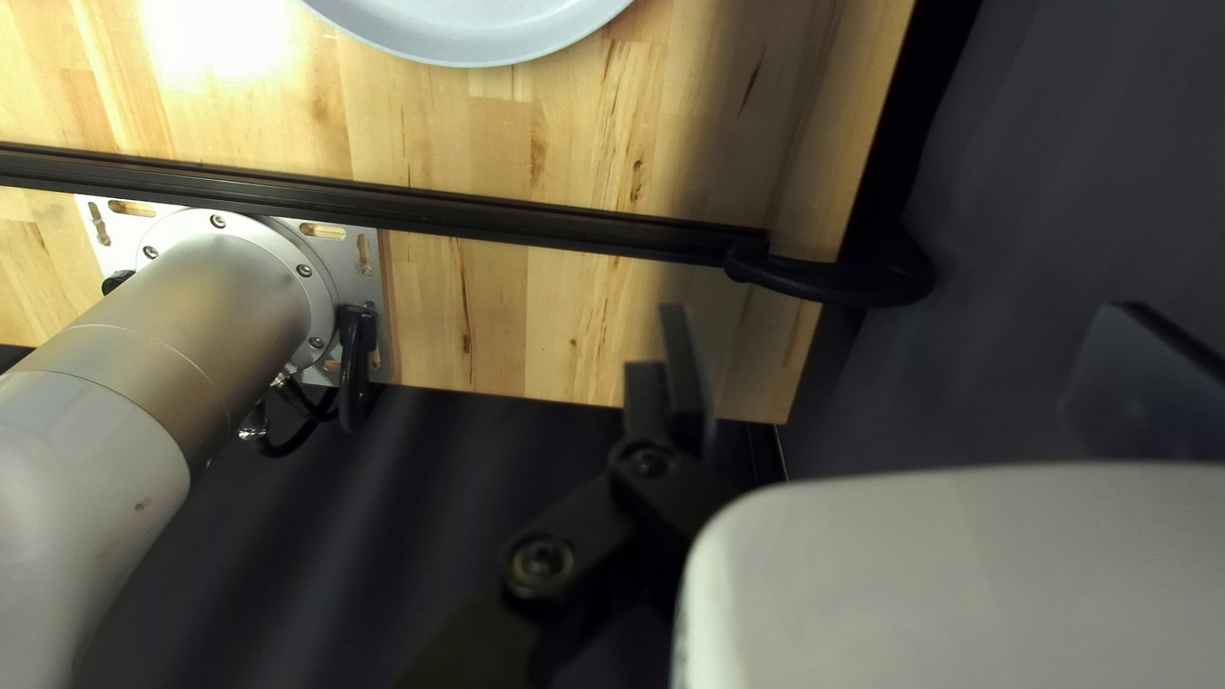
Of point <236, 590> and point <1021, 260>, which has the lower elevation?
Point <1021, 260>.

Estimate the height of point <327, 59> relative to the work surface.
0.0 cm.

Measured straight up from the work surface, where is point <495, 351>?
0.0 cm.

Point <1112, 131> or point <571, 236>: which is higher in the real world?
Point <1112, 131>.

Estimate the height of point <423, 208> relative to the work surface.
1.5 cm.

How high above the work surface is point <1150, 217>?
8.7 cm.

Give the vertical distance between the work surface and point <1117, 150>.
4.9 cm.

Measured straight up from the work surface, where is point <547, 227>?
1.7 cm.

